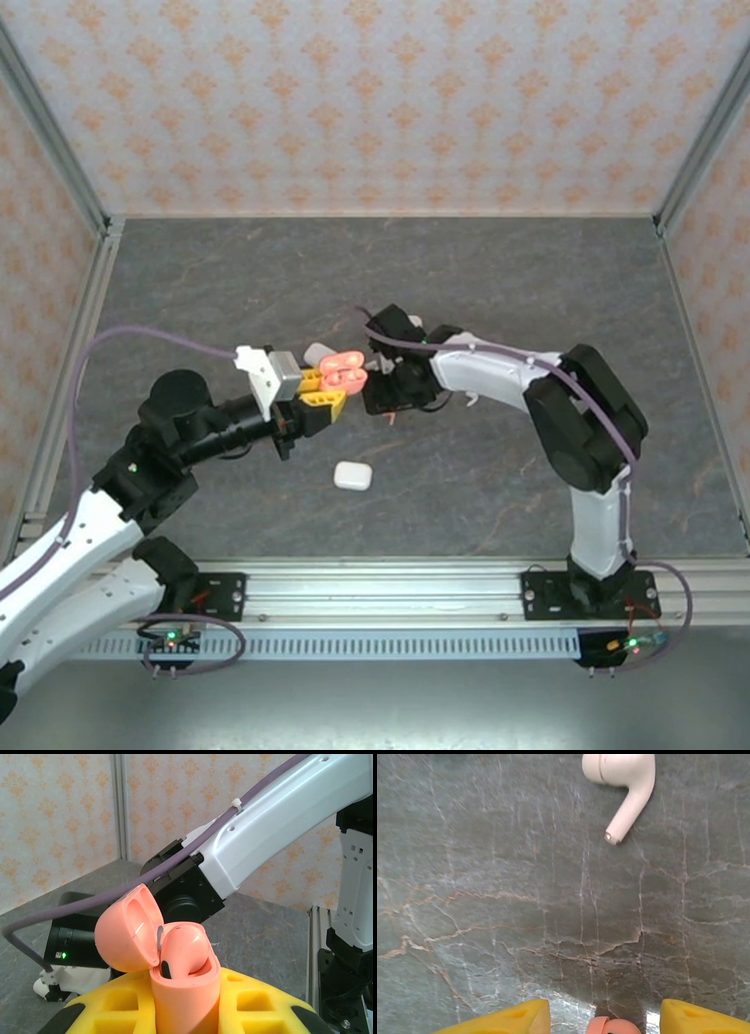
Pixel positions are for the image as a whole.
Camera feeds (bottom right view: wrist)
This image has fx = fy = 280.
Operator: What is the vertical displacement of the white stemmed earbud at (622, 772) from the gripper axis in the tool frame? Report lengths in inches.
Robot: Move 2.9 in up.
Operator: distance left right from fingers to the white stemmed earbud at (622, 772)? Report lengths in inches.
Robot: 0.2 in to the right to line up with the white stemmed earbud at (622, 772).
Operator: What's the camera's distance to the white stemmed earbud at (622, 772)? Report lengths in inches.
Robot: 3.2 in from the camera.
